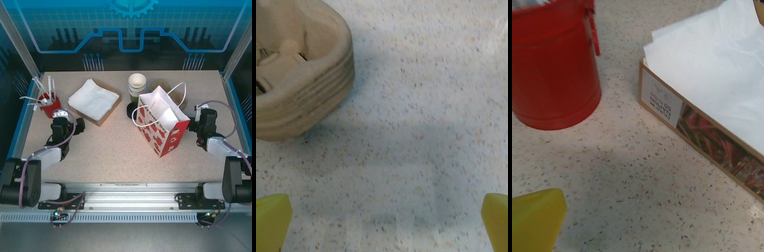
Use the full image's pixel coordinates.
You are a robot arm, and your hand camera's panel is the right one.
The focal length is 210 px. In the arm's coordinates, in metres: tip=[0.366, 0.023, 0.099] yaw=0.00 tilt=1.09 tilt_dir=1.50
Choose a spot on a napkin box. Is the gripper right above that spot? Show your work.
Napkin box: pixel (714, 136)
Going straight down, the gripper lands at: (650, 229)
Offset right in the image ≈ 0.046 m
Offset up in the image ≈ 0.064 m
Image right, in the arm's axes = (cos(yaw), sin(yaw)) = (cos(0.00), sin(0.00)) = (1.000, 0.000)
Image up, in the arm's axes = (-sin(yaw), cos(yaw)) = (0.000, 1.000)
Move = offset right · image right + offset up · image up = 0.046 · (1.000, 0.000) + 0.064 · (0.000, 1.000) = (0.046, 0.064) m
New position = tip + move = (0.366, 0.023) + (0.046, 0.064) = (0.412, 0.087) m
Distance to move = √(0.046² + 0.064²) = 0.079 m
Lined up (within 0.02 m)? 0.079 ≥ 0.02, so no
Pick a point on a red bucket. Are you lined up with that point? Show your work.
Red bucket: pixel (546, 68)
Going straight down, the gripper lands at: (650, 229)
Offset right in the image ≈ -0.084 m
Offset up in the image ≈ 0.090 m
Image right, in the arm's axes = (cos(yaw), sin(yaw)) = (cos(0.00), sin(0.00)) = (1.000, 0.000)
Image up, in the arm's axes = (-sin(yaw), cos(yaw)) = (0.000, 1.000)
Move = offset right · image right + offset up · image up = -0.084 · (1.000, 0.000) + 0.090 · (0.000, 1.000) = (-0.084, 0.090) m
New position = tip + move = (0.366, 0.023) + (-0.084, 0.090) = (0.282, 0.113) m
Distance to move = √((-0.084)² + 0.090²) = 0.123 m
Lined up (within 0.02 m)? 0.123 ≥ 0.02, so no
